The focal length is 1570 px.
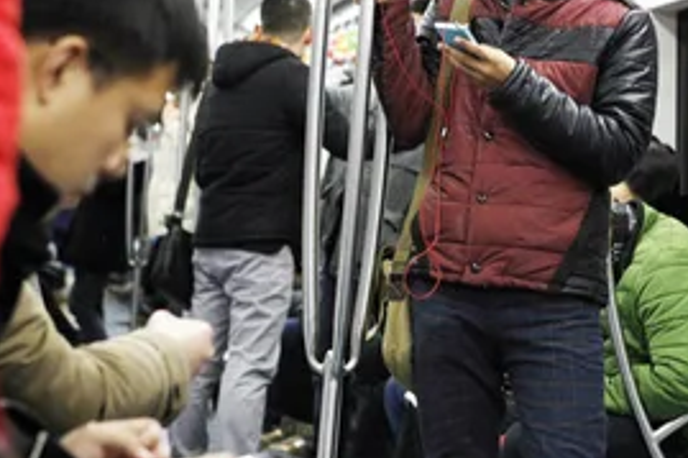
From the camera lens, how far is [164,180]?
26.9ft

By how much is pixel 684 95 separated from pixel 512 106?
4.78m

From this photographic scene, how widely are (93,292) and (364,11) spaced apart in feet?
14.2

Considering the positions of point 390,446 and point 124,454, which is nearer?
point 124,454

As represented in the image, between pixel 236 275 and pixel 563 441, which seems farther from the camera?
pixel 236 275

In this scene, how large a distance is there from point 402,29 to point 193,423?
2.64 metres

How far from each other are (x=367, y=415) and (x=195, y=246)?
95 cm

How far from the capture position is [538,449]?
2.80 metres

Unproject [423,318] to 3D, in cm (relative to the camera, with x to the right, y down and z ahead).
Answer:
(15, 16, 289)

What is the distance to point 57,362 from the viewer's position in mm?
1885

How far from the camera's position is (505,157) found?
285cm

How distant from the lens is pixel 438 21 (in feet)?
10.3

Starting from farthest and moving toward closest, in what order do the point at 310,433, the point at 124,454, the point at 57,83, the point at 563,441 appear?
the point at 310,433
the point at 563,441
the point at 124,454
the point at 57,83

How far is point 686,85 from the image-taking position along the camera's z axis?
24.0 ft

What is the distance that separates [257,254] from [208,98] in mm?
595

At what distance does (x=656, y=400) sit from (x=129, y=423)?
220 centimetres

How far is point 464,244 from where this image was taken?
2.84m

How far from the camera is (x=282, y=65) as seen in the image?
4.96 m

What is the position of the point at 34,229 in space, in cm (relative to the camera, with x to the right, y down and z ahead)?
(-29, 0, 149)

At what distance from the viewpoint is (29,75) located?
146cm

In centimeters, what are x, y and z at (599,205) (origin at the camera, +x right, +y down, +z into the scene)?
(47, -4, 286)

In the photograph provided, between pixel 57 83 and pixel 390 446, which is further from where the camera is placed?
pixel 390 446

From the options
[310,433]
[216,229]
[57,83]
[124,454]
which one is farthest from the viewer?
[310,433]
